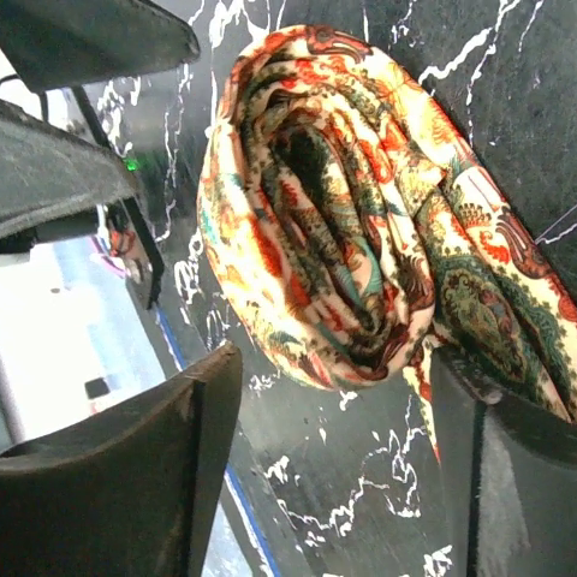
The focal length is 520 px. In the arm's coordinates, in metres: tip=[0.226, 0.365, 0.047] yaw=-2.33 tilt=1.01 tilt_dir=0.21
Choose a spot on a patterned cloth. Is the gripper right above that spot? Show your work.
Patterned cloth: at (379, 263)
Where the gripper would land: (409, 327)
Offset right in the picture ≈ 0.010 m (as if seen from straight overhead; perspective puts the point's pixel left of the landing spot)
Offset up in the picture ≈ 0.027 m
Picture right, in the arm's axes = (cos(yaw), sin(yaw)) = (cos(-2.33), sin(-2.33)) = (-0.688, -0.725)
Picture up, in the arm's axes = (-sin(yaw), cos(yaw)) = (0.725, -0.688)
Move = offset right * picture right + offset up * picture up = 0.010 * (-0.688, -0.725) + 0.027 * (0.725, -0.688) = (0.013, -0.026) m
Goal = tip + move = (0.226, 0.365) + (0.013, -0.026) = (0.239, 0.339) m
Length of the move = sqrt(0.013^2 + (-0.026)^2) = 0.029 m
Lined up (within 0.02 m)? 0.029 >= 0.02, so no
